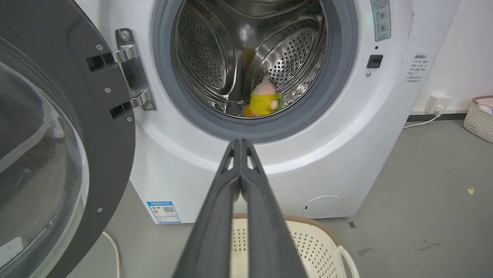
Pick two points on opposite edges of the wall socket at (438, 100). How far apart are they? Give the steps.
Real size ≈ 11.7 cm
Edges: (432, 113), (442, 92)
Size in the image = √((442 − 432)² + (113 − 92)²) = 23 px
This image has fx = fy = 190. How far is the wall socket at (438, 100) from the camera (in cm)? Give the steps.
Distance = focal length × real size / size in the image = 190 × 11.7 / 23 = 96.7 cm
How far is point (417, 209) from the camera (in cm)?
59.9
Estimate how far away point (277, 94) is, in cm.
52.6
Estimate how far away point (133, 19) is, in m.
0.282
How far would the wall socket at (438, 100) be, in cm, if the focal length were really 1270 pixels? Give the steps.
Distance = focal length × real size / size in the image = 1270 × 11.7 / 23 = 646.0 cm
